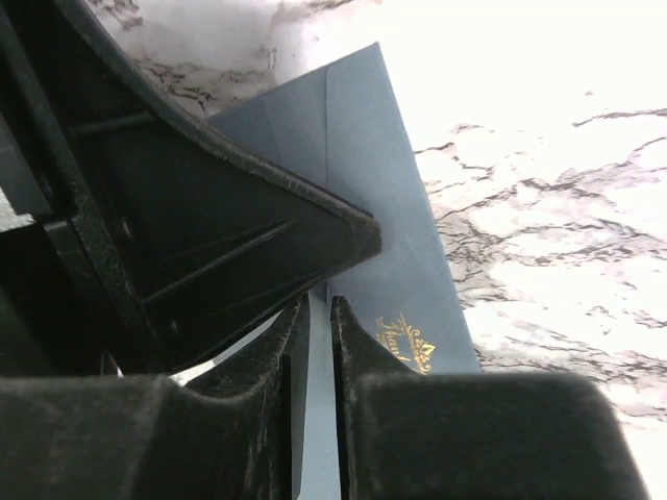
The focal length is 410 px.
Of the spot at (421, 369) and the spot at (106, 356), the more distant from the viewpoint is the spot at (421, 369).
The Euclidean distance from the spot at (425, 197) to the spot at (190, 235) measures three inches.
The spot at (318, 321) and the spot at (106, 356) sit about three inches from each other.
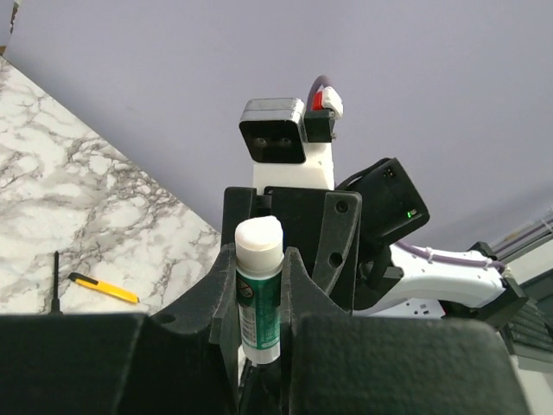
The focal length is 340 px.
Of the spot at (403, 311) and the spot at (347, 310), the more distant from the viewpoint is the spot at (403, 311).
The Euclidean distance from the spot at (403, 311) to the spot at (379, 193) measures twelve inches.
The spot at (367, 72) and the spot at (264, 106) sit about eighteen inches from each other.
